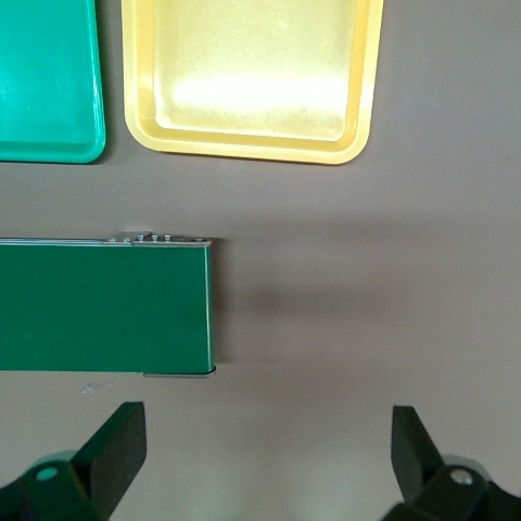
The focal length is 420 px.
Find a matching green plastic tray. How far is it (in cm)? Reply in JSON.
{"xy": [26, 81], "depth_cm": 46.4}
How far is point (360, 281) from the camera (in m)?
0.528
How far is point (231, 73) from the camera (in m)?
0.464
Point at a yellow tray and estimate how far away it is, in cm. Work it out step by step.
Position in the image: (238, 78)
Endpoints: (125, 81), (373, 81)
Span in pixels = 373 - 125 = 248 px
Real span: about 26.3 cm
Depth = focal length * real span / span in pixels = 420 * 26.3 / 248 = 44.5 cm
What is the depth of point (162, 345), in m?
0.479
